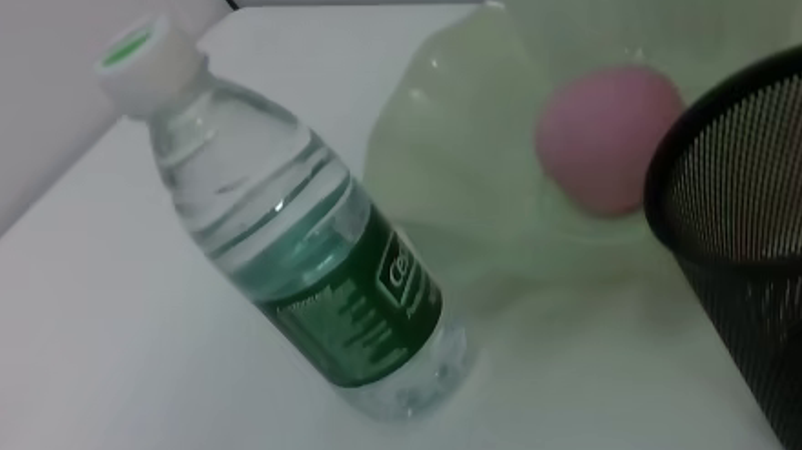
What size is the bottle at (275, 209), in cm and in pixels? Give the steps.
Physical size: about 17.9 cm
Edge pixels: (115, 44), (450, 391)
Size in pixels = sqrt((450 - 115)^2 + (391 - 44)^2) = 482 px
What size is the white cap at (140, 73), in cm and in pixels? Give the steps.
Physical size: about 3.2 cm
Edge pixels: (113, 100), (183, 31)
Size in pixels = sqrt((183 - 113)^2 + (100 - 31)^2) = 98 px
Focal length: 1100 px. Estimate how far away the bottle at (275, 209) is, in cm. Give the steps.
Depth = focal length * physical size / size in pixels = 1100 * 17.9 / 482 = 40.9 cm
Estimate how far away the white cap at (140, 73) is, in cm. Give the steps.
Depth = focal length * physical size / size in pixels = 1100 * 3.2 / 98 = 35.9 cm
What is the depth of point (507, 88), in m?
0.53
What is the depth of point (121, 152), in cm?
79.7
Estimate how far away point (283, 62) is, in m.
0.76
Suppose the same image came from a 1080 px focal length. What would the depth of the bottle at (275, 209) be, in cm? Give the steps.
Depth = focal length * physical size / size in pixels = 1080 * 17.9 / 482 = 40.1 cm
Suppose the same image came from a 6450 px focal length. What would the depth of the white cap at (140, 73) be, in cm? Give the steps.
Depth = focal length * physical size / size in pixels = 6450 * 3.2 / 98 = 210.6 cm
